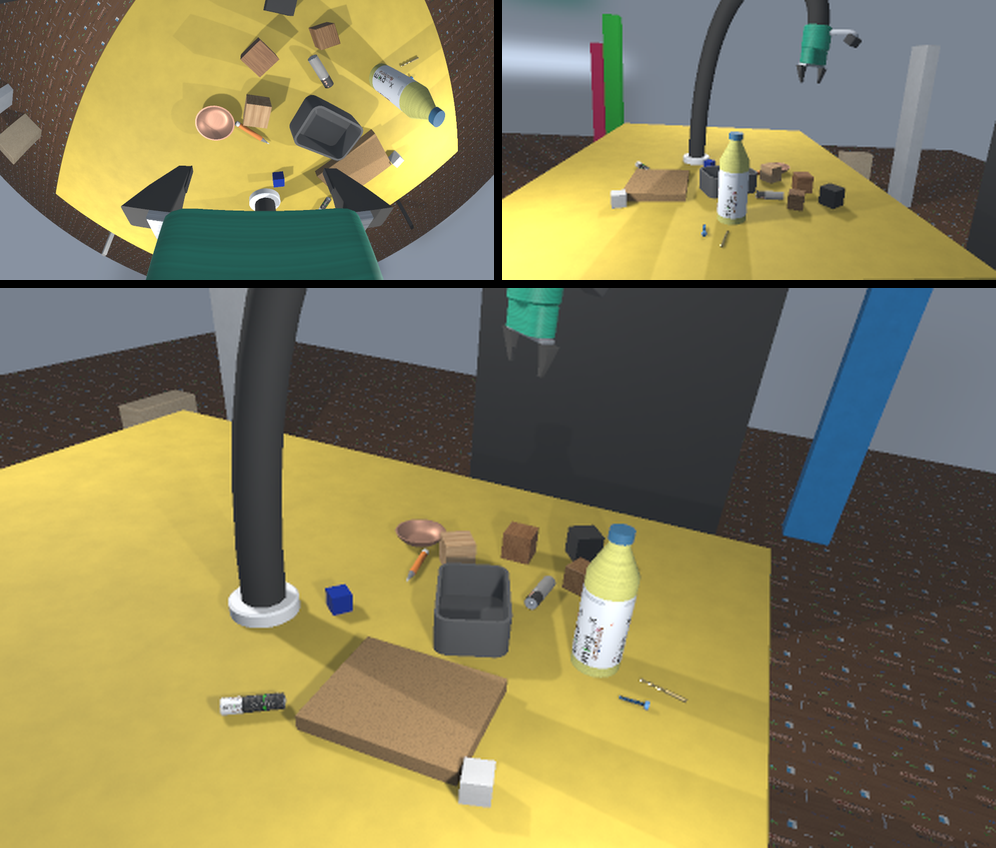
Query: Which is at a greater distance from the camera, the bowl near (214, 123) or the cube near (257, 112)?
Result: the bowl
Query: Find the depth of point (242, 110).
Result: roughly 0.440 meters
Query: In this photo, does the bin near (324, 128) lie less than 0.7 meters from the point the shot was taken from? Return a boolean.
Result: true
Query: Camera distance of point (228, 159)?
Result: roughly 0.515 meters
Query: depth of the pen near (250, 132)
Result: roughly 0.458 meters
